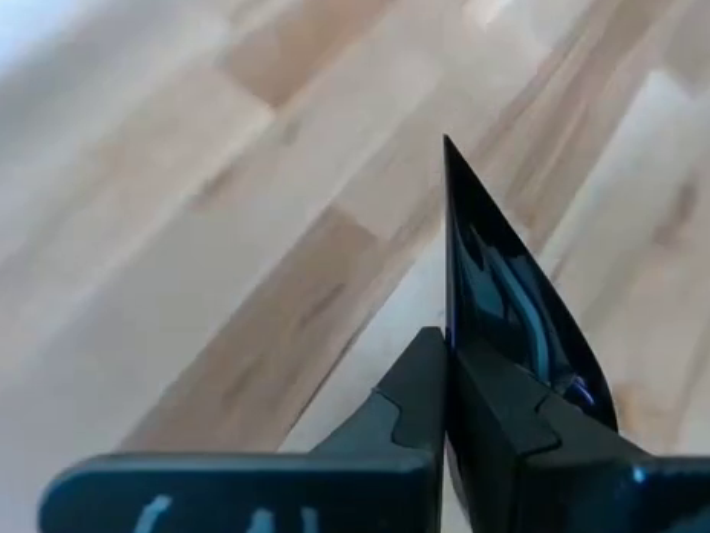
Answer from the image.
How far off is point (398,63) from point (253,402)? I need it in inches. Round it. Just the number. 7
Roughly how far is point (371,357) from point (654,349) in the actual scene? I need it in inches. Round it. Just the number. 5
Which is nearer in depth, point (398,63) or point (78,251)? point (78,251)
For this image, determine the depth of point (346,172). I need it in inches. Round it. Just the number. 9
Checking: how far is point (346,172) from point (136,115)? I need it in inches. Round it. Just the number. 4
Which is farther out, point (654,349) or point (253,402)? point (654,349)
How far away from the viewer does point (136,115) sit? I need it in inches. Round it. Just the number. 9
Let me know whether point (371,357) is farther from the camera than 12 inches. no
